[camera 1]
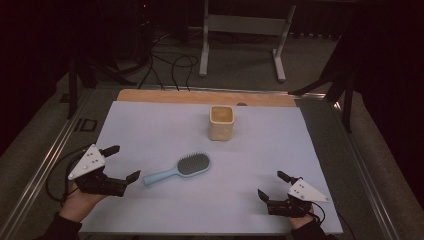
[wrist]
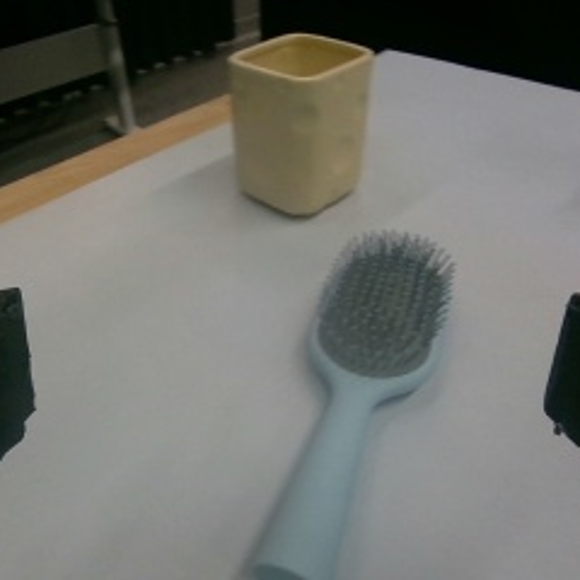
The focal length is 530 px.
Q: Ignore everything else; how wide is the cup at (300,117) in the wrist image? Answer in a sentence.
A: To fit around the cup at (300,117) in the wrist image, the fingers should spread 9.9 cm.
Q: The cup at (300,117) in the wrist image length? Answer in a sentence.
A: Based on the photo, the length of the cup at (300,117) in the wrist image is estimated at 14.0 cm.
